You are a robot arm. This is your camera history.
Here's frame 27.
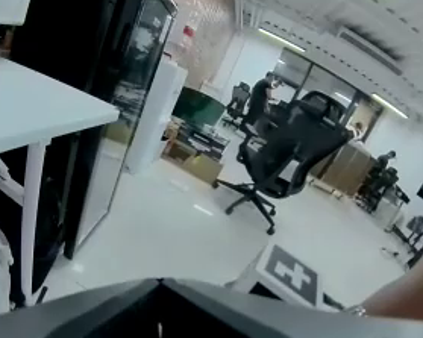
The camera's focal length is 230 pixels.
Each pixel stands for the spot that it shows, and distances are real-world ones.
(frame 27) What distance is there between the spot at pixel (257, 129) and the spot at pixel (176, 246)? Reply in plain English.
The actual distance between the spot at pixel (257, 129) and the spot at pixel (176, 246) is close to 1.11 m.
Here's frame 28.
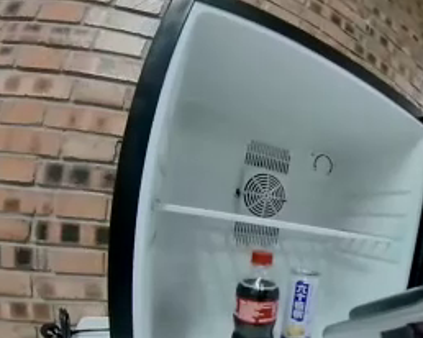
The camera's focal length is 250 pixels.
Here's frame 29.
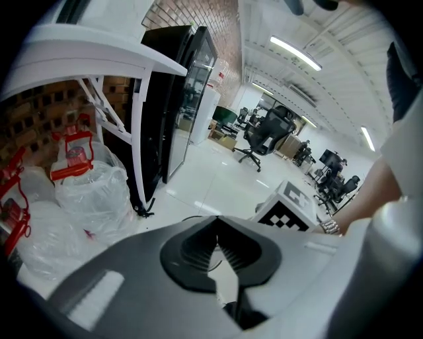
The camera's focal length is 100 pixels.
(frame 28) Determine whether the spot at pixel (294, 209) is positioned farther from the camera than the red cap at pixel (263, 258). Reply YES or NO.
YES
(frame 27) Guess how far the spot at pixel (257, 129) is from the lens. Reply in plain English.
The range from the camera to the spot at pixel (257, 129) is 1.85 m.
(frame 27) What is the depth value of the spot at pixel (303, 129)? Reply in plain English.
The range from the camera to the spot at pixel (303, 129) is 1.52 m.
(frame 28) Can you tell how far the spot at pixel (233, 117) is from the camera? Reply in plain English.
The estimated depth of the spot at pixel (233, 117) from the camera is 0.46 m.
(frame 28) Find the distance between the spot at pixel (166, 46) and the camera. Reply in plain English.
The spot at pixel (166, 46) appears at a camera distance of 0.24 m.
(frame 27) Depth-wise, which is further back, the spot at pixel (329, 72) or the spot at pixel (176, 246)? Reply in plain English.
Of the two, the spot at pixel (329, 72) and the spot at pixel (176, 246), the farther is the spot at pixel (329, 72).
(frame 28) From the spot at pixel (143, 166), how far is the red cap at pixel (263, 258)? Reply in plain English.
In the real scene, the spot at pixel (143, 166) and the red cap at pixel (263, 258) are separated by 0.18 m, point to point.
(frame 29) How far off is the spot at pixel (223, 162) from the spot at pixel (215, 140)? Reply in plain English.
The distance from the spot at pixel (215, 140) to the spot at pixel (223, 162) is 0.71 m.
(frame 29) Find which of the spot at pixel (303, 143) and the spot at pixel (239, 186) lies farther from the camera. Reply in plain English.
Depth comparison of the spot at pixel (303, 143) and the spot at pixel (239, 186): the farther is the spot at pixel (303, 143).
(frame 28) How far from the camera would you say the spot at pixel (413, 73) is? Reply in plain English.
The spot at pixel (413, 73) lies at roughly 0.85 m from the camera.
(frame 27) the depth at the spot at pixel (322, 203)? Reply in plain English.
The distance between the lens and the spot at pixel (322, 203) is 3.55 m.
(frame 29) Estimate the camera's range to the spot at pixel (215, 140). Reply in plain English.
The scene depth at the spot at pixel (215, 140) is 1.97 m.
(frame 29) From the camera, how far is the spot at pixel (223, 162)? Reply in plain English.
The spot at pixel (223, 162) is at a depth of 1.45 m.
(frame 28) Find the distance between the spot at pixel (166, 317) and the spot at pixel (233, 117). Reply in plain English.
The distance from the spot at pixel (166, 317) to the spot at pixel (233, 117) is 0.36 m.
